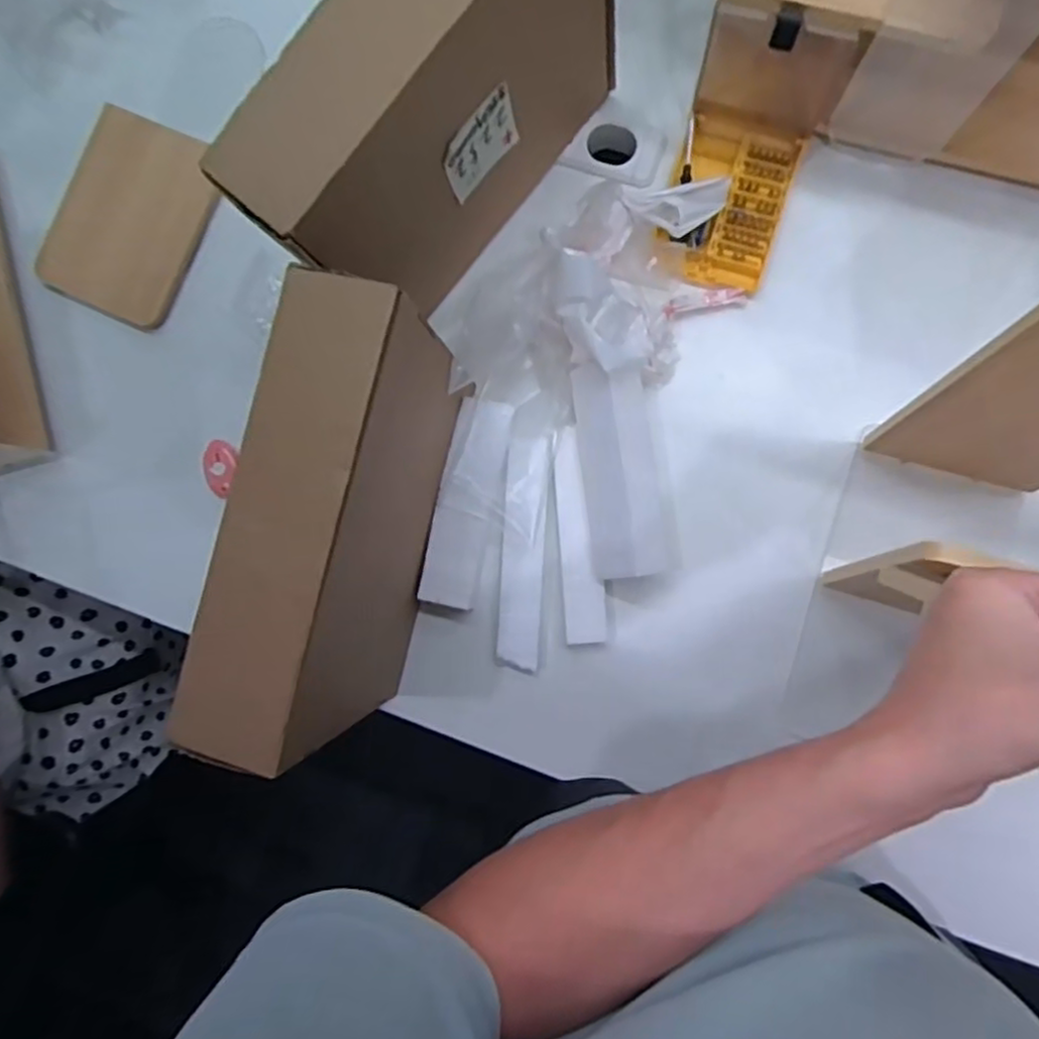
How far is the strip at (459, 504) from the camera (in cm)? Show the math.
Endpoints: (495, 402), (444, 607)
Actual size ≈ 20.9 cm
Size in the image = √((495 - 444)² + (607 - 402)²) = 211 px
Focal length ≈ 710 px
Depth = focal length × actual size / size in the image = 710 × 20.9 / 211 = 70.3 cm
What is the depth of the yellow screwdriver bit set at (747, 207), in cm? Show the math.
Endpoints: (749, 128), (697, 285)
Actual size ≈ 15.7 cm
Size in the image = √((749 - 697)² + (285 - 128)²) = 165 px
Depth = focal length × actual size / size in the image = 710 × 15.7 / 165 = 67.6 cm
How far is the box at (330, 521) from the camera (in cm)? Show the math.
Endpoints: (394, 285), (262, 778)
Actual size ≈ 42.7 cm
Size in the image = √((394 - 262)² + (778 - 285)²) = 510 px
Depth = focal length × actual size / size in the image = 710 × 42.7 / 510 = 59.4 cm
